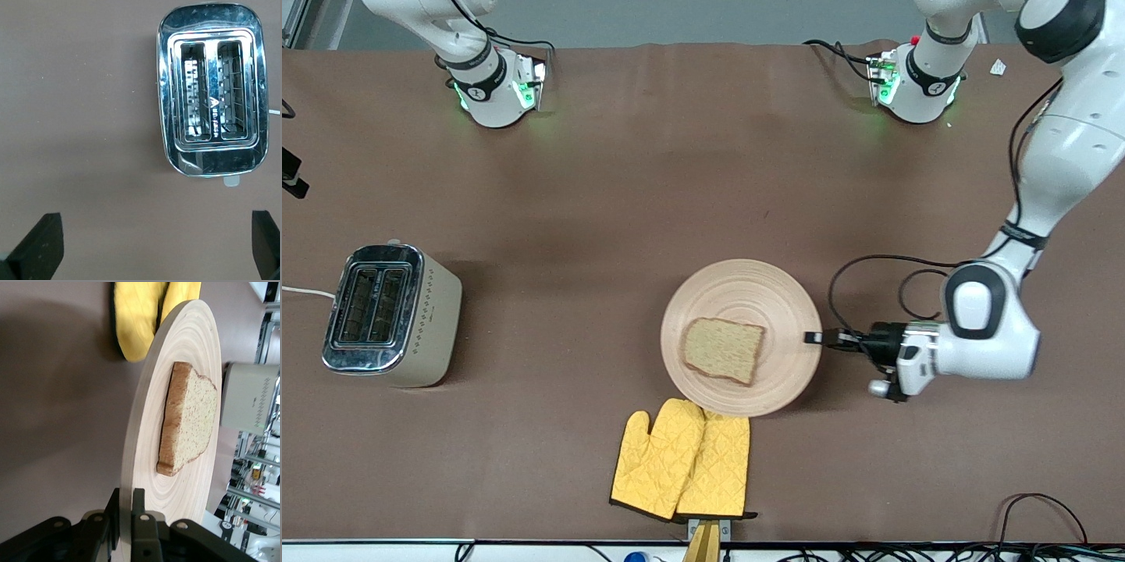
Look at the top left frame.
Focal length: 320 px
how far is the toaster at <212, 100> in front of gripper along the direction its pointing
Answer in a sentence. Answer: Projected onto the approach axis, the distance from the fingertips to the toaster at <212, 100> comes to 29.3 cm.
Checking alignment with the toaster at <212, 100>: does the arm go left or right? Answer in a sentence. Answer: Relative to the end effector, the toaster at <212, 100> falls on the right.
